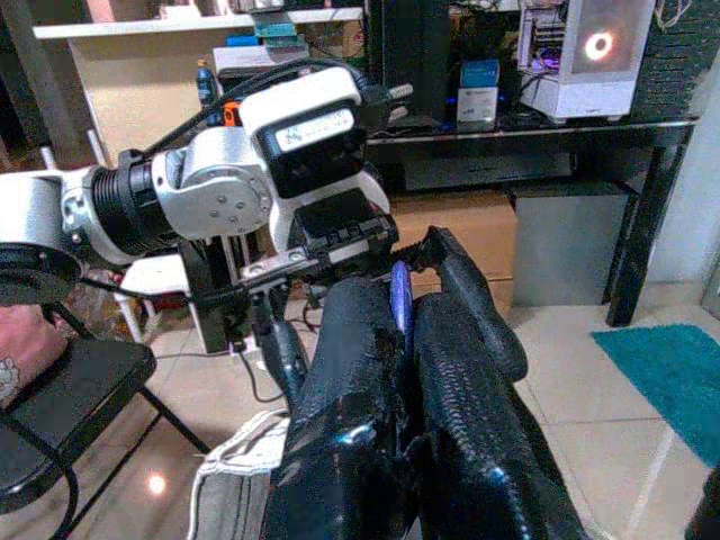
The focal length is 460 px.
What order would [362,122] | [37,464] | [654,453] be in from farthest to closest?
1. [654,453]
2. [37,464]
3. [362,122]

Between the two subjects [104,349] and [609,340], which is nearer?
[104,349]

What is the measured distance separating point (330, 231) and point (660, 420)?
1.18m

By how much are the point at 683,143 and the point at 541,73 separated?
1.262 ft

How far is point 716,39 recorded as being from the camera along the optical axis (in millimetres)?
1033

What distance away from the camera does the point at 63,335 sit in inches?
36.27

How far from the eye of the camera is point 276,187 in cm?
21.0

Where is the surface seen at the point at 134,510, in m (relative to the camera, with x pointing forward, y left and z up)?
(0.975, 0.485, -0.529)

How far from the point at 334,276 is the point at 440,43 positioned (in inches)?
37.06

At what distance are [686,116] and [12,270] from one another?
133.8 cm

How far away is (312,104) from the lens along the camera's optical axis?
0.19m

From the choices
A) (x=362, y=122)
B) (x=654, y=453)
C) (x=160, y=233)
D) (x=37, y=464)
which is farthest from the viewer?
(x=654, y=453)

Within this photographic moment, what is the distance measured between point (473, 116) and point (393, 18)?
325mm

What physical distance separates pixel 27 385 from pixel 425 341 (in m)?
1.03

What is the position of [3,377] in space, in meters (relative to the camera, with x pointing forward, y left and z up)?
(0.800, 0.627, -0.198)

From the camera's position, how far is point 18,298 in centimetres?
29.5

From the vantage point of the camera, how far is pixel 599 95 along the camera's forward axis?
1056 mm

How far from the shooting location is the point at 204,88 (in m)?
1.23

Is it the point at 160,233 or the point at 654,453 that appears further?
the point at 654,453

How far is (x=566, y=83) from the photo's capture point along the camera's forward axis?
104.7cm

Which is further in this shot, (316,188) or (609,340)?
(609,340)

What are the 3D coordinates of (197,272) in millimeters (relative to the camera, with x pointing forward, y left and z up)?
(1269, 453, -21)

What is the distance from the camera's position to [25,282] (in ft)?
0.91
